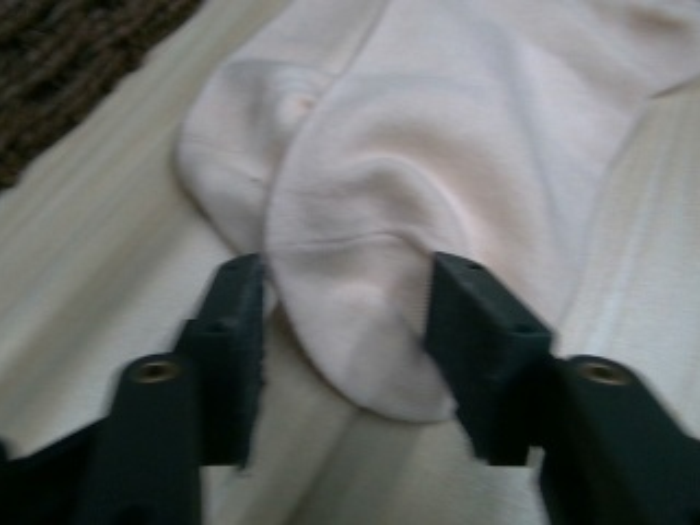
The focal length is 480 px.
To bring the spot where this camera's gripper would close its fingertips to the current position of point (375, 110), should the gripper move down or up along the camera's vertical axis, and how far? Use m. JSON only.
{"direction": "up", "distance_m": 0.047}

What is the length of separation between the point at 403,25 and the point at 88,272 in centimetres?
11.6

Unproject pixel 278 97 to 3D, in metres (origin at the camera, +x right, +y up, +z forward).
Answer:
(-0.019, 0.044, 0.126)

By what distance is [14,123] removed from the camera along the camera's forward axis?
0.112 m

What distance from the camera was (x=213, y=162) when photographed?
0.375 ft

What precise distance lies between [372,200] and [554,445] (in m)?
0.062

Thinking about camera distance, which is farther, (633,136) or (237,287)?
(633,136)

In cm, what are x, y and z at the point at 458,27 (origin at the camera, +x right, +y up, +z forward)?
(3.2, 7.2, 14.7)

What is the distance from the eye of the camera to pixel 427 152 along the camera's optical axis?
12.0 cm

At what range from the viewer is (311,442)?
104 millimetres

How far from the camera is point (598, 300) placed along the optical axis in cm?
12.4

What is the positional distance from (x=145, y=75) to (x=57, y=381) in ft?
0.309

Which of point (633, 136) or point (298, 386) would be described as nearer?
point (298, 386)

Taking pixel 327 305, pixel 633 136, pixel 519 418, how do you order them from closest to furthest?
pixel 519 418
pixel 327 305
pixel 633 136

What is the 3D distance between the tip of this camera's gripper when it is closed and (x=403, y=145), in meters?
0.040

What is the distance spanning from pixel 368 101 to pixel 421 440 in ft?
0.277

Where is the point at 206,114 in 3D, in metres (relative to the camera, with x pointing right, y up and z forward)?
(-0.038, 0.039, 0.124)

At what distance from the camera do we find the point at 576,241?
4.57 inches

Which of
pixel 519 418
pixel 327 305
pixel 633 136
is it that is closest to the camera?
pixel 519 418

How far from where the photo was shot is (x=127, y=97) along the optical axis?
0.138 meters

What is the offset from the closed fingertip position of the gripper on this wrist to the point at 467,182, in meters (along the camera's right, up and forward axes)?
(0.029, 0.027, 0.002)

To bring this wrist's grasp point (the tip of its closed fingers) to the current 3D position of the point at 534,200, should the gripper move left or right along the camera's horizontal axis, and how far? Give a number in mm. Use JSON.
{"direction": "right", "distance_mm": 43}

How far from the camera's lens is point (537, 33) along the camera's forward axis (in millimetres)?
149

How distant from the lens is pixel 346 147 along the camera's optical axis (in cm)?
11.9

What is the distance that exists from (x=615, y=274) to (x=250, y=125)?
0.102 m

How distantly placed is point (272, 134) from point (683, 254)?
111mm
